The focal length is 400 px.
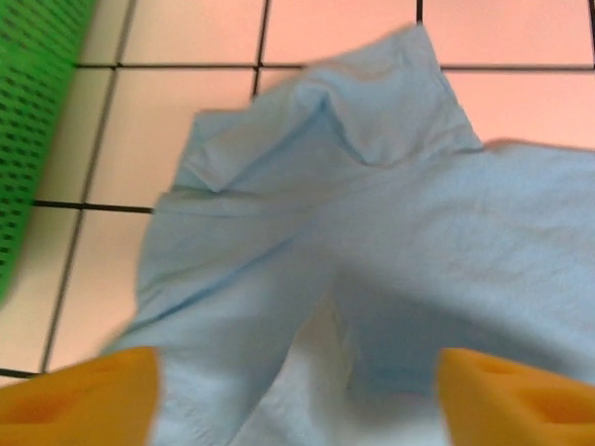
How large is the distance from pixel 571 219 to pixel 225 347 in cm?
19.3

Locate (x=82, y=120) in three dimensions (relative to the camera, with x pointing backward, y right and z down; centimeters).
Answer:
(-26.1, -14.3, -6.8)

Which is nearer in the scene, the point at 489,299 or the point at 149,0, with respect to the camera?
the point at 489,299

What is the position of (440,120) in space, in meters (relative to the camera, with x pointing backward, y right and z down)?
(-0.231, 0.083, -0.059)

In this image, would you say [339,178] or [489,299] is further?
[339,178]

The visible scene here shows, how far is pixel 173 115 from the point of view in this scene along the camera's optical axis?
25.4cm

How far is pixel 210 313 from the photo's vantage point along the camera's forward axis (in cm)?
21.6

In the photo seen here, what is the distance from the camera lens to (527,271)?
0.204m

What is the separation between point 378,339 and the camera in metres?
0.204

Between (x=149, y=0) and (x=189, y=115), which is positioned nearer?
(x=189, y=115)

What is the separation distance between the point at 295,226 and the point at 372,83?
0.328ft

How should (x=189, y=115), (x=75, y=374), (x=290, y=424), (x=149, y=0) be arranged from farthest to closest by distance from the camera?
(x=149, y=0) → (x=189, y=115) → (x=290, y=424) → (x=75, y=374)

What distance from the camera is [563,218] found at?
0.686 feet

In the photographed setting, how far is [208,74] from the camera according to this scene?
0.259 meters

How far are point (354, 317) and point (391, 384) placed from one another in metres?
0.037

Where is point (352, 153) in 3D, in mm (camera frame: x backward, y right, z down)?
(-232, 32, -40)

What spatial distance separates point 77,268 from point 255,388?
12.7 cm

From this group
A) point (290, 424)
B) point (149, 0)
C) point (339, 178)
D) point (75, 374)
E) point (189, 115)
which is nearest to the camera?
point (75, 374)

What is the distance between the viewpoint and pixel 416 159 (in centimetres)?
22.7

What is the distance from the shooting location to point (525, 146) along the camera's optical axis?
222 mm

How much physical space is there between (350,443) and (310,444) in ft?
0.064

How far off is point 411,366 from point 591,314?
9.1 centimetres

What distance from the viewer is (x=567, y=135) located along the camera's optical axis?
221 mm
